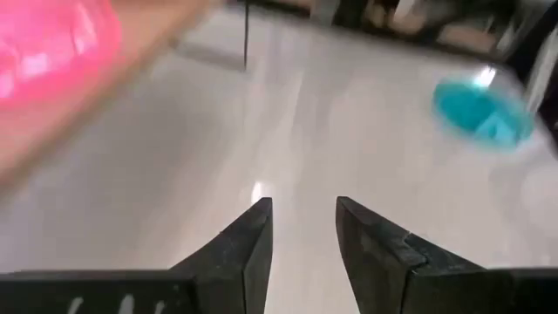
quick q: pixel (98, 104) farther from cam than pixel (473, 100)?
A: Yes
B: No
B
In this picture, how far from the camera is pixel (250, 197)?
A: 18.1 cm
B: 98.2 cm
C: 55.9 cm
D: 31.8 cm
D
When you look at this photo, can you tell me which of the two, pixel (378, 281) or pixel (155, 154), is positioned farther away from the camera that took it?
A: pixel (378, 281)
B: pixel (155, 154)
B
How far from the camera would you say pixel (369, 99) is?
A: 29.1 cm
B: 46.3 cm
B
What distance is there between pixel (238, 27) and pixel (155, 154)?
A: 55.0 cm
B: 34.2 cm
B
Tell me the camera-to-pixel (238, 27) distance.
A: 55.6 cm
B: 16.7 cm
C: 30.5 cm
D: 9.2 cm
A
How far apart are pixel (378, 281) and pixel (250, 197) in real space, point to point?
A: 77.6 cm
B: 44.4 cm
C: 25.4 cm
C
